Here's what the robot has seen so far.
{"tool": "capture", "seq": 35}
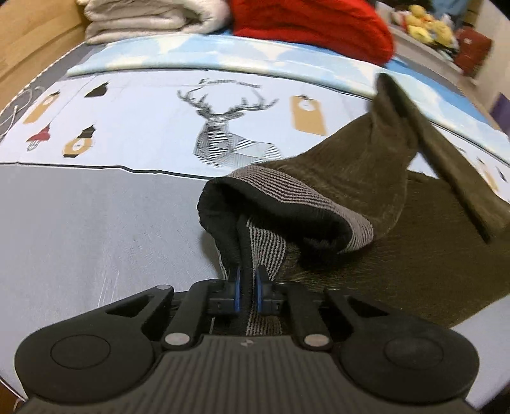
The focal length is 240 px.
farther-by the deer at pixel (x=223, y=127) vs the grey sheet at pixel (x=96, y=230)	4.4 inches.
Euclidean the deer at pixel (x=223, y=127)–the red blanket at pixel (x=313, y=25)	22.2 inches.
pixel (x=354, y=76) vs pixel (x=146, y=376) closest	Pixel (x=146, y=376).
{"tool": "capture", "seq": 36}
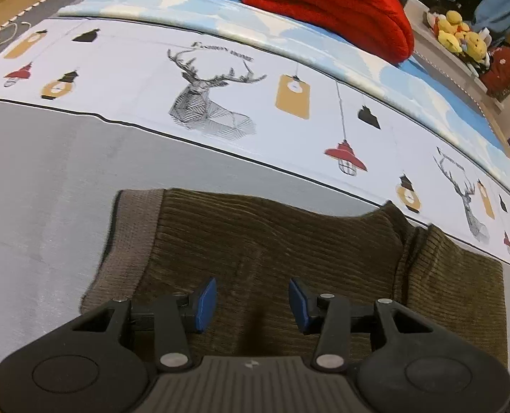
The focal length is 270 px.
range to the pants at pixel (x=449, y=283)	11.6 inches.
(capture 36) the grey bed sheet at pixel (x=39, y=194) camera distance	9.0 inches.
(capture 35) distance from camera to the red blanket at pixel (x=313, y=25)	21.8 inches.
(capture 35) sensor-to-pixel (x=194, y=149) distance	12.6 inches.
